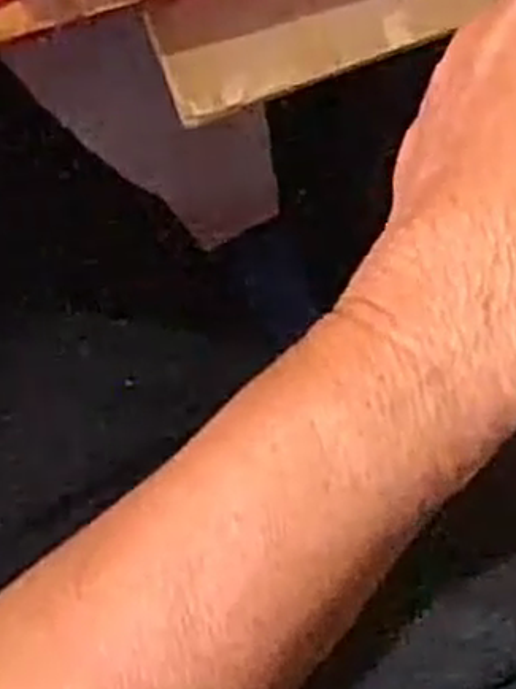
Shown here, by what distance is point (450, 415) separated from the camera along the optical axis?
202 millimetres

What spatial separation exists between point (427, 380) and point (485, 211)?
0.033 meters

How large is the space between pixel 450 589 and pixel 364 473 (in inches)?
2.45

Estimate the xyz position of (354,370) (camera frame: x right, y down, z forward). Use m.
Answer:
(0.018, 0.005, 0.204)

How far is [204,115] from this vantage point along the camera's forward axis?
0.309m

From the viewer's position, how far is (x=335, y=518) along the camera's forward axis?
0.204 metres

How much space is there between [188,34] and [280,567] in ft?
0.535

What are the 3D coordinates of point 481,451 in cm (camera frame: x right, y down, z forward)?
(4.1, 1.9, 20.6)

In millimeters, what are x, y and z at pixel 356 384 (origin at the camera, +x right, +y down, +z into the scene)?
(18, 7, 203)

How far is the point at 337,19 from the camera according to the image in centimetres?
30.8

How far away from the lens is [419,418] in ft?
0.660

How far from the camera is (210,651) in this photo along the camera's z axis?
206mm

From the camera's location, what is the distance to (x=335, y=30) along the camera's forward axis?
0.309m

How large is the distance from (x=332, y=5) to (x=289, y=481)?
15.9cm

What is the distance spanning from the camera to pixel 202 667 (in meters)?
0.207

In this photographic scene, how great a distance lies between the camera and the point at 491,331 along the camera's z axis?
201 millimetres

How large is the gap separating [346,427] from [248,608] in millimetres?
37
